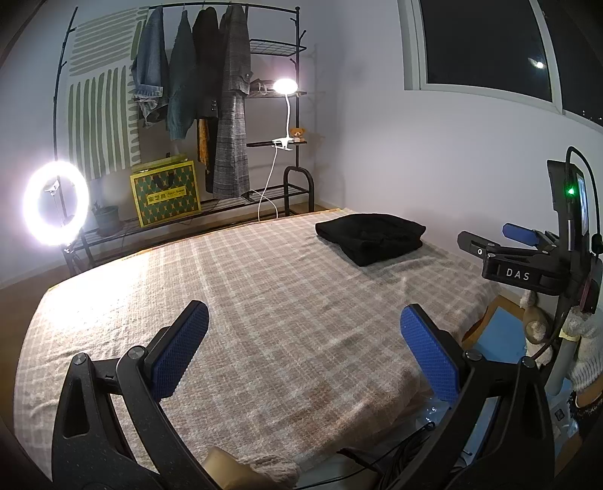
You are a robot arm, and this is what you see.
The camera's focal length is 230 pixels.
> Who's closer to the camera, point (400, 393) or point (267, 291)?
point (400, 393)
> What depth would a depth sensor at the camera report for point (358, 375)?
~26.3 centimetres
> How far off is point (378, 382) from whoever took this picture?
~24.7 centimetres
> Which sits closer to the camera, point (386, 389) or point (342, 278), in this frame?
point (386, 389)
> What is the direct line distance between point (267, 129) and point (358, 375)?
~160.7 centimetres
